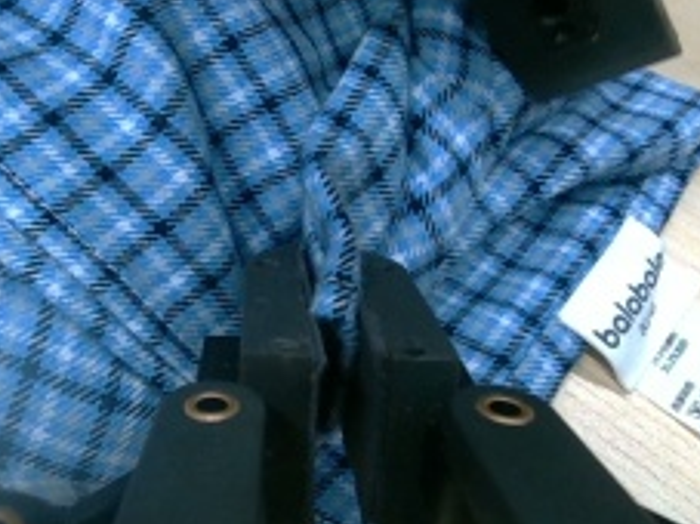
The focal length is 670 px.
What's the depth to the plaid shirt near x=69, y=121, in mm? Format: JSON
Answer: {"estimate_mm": 88}
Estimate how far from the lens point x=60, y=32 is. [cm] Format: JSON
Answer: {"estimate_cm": 9.4}
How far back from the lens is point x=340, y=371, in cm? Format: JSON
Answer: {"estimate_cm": 9.1}
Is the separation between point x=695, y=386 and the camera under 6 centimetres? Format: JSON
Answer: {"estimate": false}
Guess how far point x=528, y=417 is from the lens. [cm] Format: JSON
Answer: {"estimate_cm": 7.2}
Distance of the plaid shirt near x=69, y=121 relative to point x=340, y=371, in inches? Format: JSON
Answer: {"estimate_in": 2.0}
